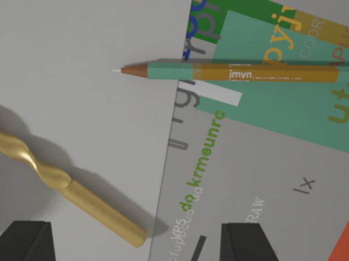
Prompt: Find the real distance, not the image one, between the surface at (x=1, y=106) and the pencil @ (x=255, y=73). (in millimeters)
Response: around 143 millimeters

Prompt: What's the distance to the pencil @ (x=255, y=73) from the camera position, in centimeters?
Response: around 19 centimeters

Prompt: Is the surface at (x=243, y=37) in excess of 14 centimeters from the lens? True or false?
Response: true

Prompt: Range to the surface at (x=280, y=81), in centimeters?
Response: around 20 centimeters

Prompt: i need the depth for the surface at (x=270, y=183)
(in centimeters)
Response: around 23 centimeters

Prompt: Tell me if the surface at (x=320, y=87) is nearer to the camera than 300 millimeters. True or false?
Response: true

